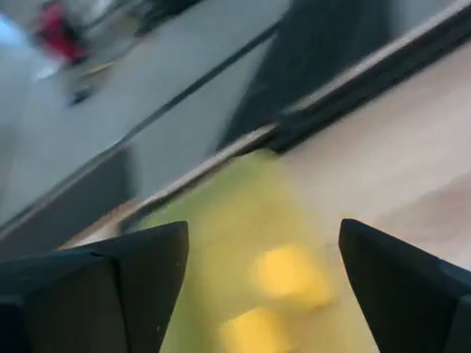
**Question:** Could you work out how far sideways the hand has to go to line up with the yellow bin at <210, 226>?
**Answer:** left by 3.3 cm

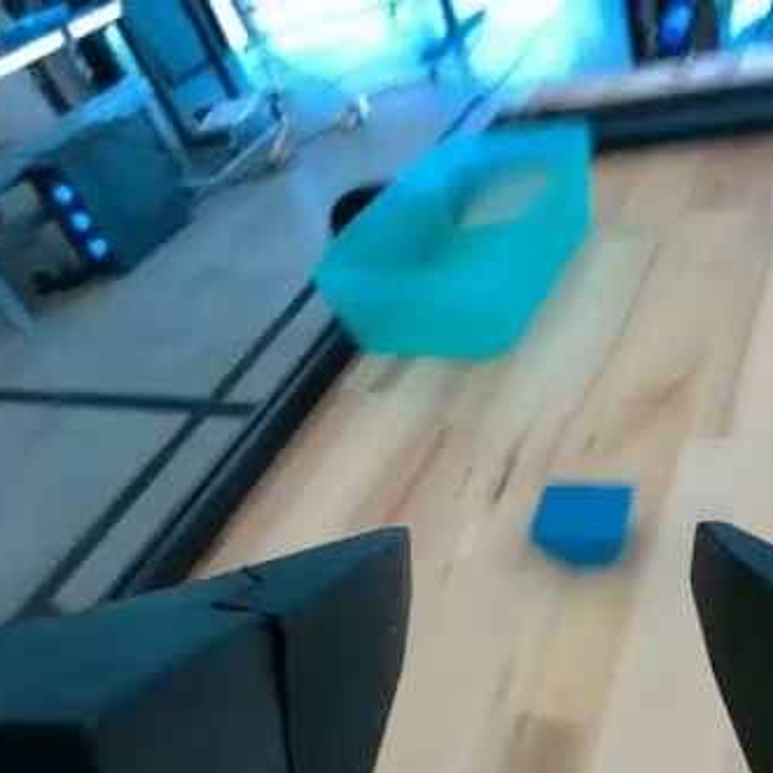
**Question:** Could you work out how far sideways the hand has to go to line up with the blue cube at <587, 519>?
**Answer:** right by 3.3 cm

